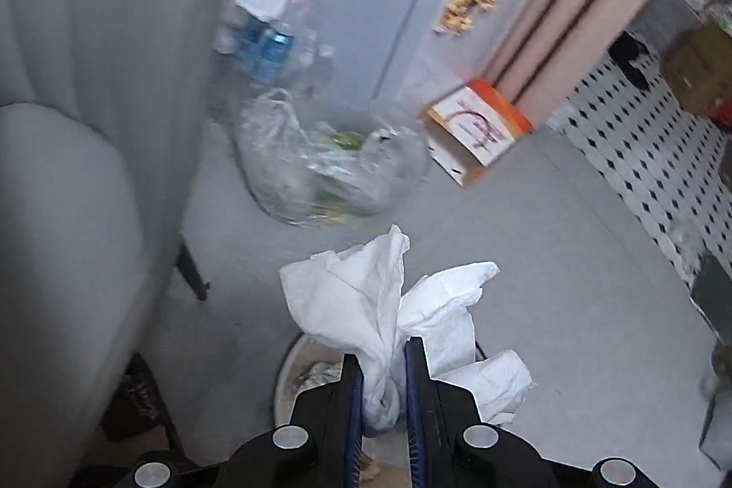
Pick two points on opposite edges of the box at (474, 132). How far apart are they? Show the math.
True span ≈ 20.4 cm
Edges: (444, 97), (497, 158)
Apparent span = √((497 − 444)² + (158 − 97)²) = 81 px
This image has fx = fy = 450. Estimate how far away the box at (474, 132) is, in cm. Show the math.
Distance = focal length × true span / apparent span = 450 × 20.4 / 81 = 113.3 cm
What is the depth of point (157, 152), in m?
0.304
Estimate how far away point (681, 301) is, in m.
1.216
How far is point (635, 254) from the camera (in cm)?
123.4
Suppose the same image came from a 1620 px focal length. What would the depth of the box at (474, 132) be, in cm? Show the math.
Distance = focal length × true span / apparent span = 1620 × 20.4 / 81 = 408.0 cm
